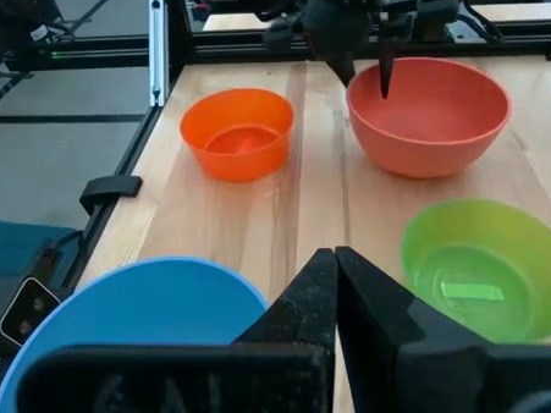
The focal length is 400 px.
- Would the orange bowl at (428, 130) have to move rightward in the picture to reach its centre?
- No.
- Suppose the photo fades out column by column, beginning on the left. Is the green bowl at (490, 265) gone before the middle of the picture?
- No.
